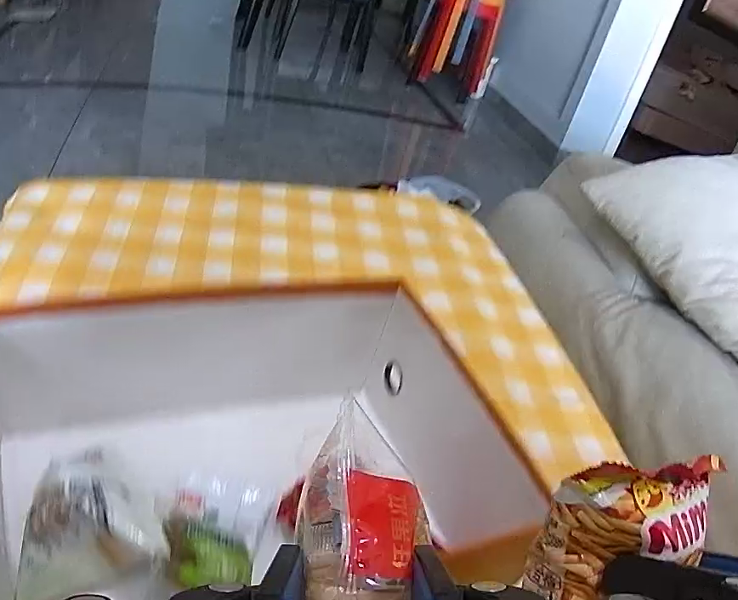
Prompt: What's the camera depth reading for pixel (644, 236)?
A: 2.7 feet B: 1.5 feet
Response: A

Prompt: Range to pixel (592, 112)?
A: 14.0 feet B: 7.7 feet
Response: B

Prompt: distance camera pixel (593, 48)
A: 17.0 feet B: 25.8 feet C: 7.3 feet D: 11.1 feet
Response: C

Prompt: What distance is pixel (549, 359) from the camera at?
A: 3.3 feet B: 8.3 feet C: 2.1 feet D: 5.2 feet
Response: C

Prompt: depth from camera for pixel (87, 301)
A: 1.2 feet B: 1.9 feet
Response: A

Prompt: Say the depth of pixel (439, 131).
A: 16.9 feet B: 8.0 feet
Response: B

